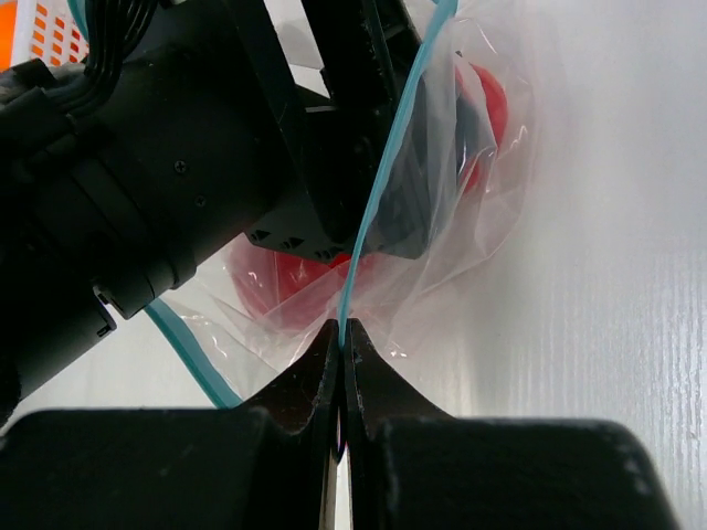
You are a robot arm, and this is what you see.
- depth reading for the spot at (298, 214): 13.6 centimetres
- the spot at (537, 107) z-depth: 22.3 centimetres
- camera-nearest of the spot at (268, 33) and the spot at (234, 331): The spot at (268, 33)
